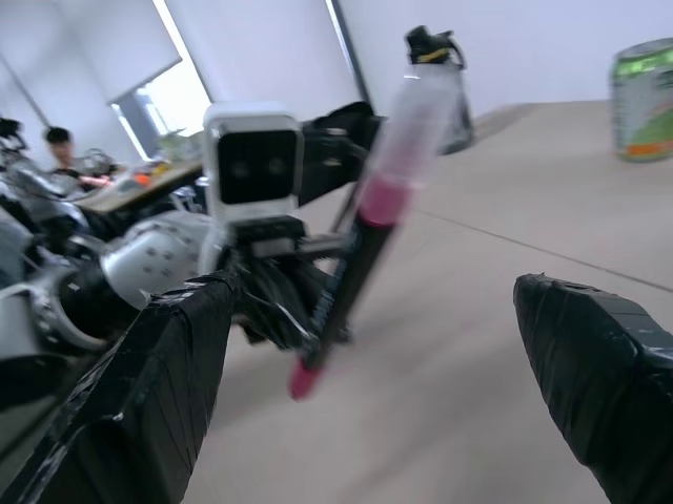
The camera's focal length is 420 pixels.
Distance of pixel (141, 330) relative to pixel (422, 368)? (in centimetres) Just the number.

25

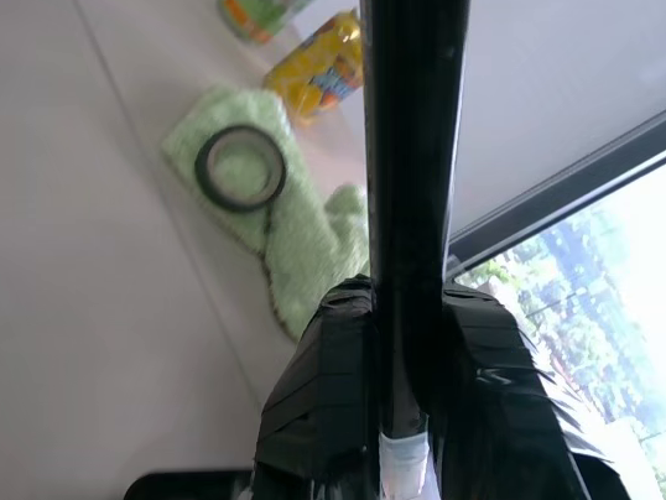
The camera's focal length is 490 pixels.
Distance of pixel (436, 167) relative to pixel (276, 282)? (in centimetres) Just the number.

23

